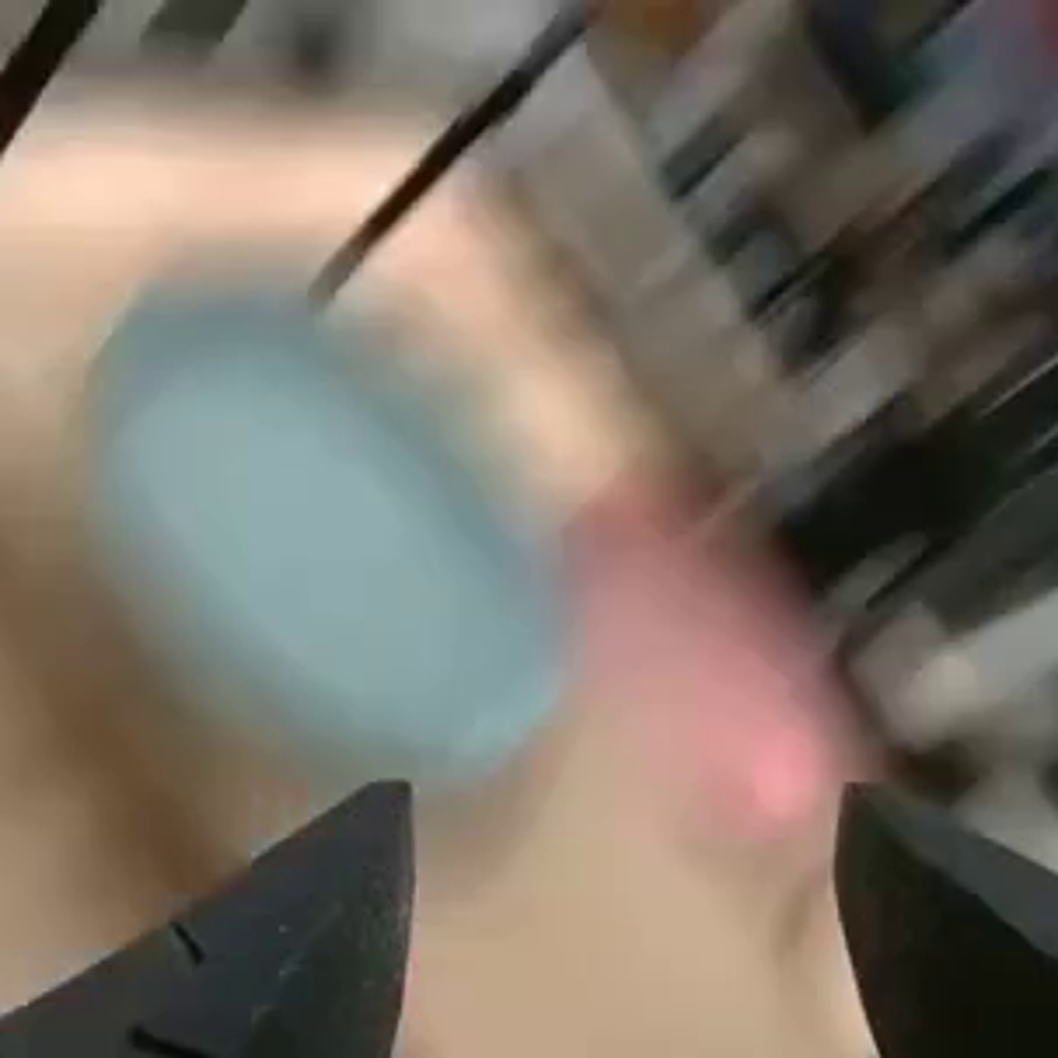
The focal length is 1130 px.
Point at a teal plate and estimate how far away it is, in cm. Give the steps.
Location: (329, 574)
Endpoints: (110, 340), (515, 745)
Apparent size = √((515 − 110)² + (745 − 340)²) = 573 px
Actual size ≈ 16.5 cm
Depth = focal length × actual size / apparent size = 1130 × 16.5 / 573 = 32.5 cm
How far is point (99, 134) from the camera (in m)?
0.42
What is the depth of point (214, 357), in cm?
34.6
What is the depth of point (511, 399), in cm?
55.7
